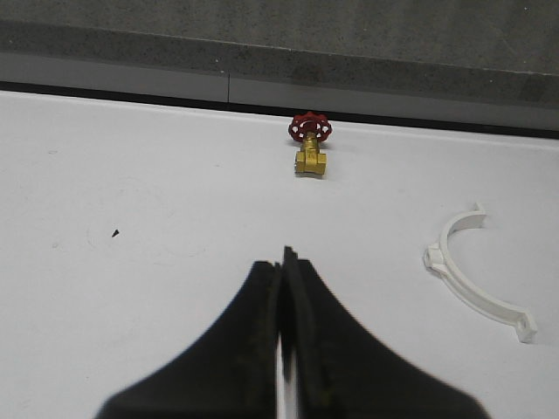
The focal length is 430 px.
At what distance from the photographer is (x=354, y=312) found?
36.7cm

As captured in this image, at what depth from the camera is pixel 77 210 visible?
42.3 centimetres

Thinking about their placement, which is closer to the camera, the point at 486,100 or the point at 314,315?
the point at 314,315

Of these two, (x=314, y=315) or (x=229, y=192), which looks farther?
(x=229, y=192)

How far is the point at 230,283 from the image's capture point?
37.7 cm

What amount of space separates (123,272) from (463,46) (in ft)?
1.61

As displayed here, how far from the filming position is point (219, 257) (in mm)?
396

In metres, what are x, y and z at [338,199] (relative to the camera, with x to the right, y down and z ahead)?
(0.064, 0.010, 0.469)

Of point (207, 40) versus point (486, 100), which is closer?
point (207, 40)

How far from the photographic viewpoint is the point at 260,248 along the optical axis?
1.343ft

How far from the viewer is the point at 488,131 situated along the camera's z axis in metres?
0.59

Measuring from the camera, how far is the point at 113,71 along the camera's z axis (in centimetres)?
54.5

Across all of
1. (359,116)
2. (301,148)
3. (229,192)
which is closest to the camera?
(229,192)

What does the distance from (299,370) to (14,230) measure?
407 mm

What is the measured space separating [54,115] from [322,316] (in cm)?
54.3

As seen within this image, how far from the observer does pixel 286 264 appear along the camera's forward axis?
0.13 m

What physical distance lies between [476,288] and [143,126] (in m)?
0.41

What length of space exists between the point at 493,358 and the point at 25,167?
48.4 centimetres

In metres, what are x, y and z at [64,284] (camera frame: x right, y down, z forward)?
(-0.181, 0.079, 0.361)

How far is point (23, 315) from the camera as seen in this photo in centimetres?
33.8

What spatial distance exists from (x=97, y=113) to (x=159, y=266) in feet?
0.87

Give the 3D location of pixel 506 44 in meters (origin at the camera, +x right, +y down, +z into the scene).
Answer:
(0.303, -0.196, 0.579)

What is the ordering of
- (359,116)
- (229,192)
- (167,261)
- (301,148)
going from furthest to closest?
(359,116) → (301,148) → (229,192) → (167,261)
